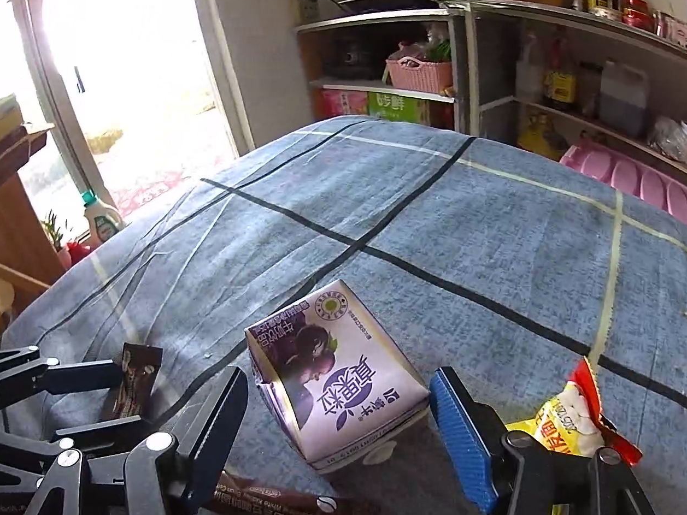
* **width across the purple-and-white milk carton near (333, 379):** 5 centimeters
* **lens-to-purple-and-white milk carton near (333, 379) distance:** 12 centimeters
